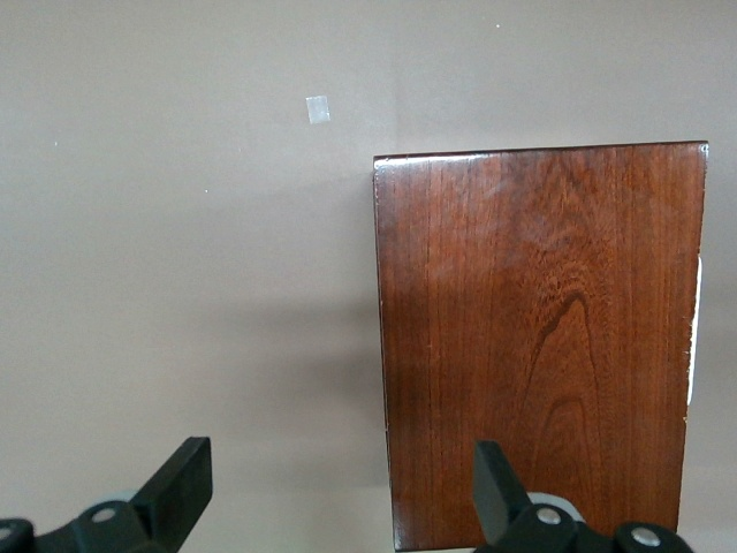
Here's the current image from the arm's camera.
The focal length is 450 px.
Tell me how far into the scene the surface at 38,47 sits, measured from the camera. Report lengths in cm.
50.9
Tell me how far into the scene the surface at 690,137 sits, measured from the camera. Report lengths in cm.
53.9
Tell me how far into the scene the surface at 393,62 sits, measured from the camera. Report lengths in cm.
51.8
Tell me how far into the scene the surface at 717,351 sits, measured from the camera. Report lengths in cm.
59.1
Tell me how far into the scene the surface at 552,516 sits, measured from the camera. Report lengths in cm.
10.3
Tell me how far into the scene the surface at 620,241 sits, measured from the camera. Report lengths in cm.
34.8
